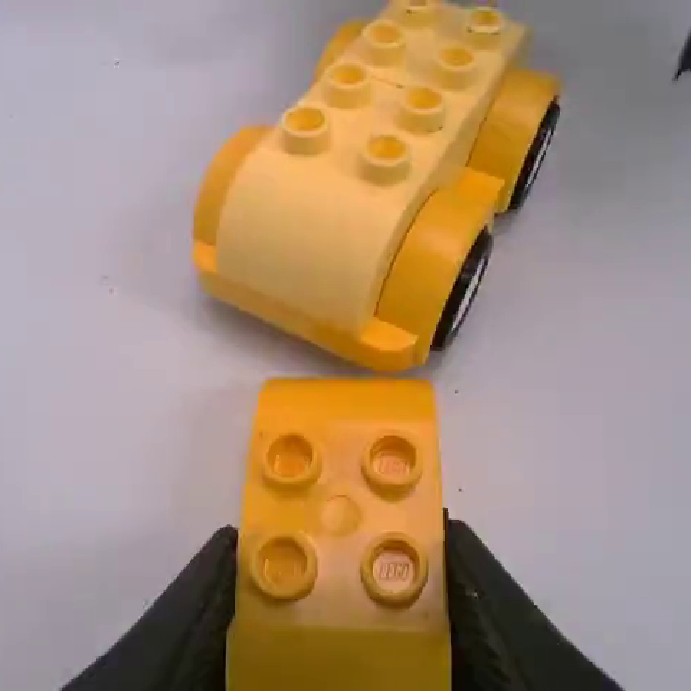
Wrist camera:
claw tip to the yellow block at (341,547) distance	1.2cm
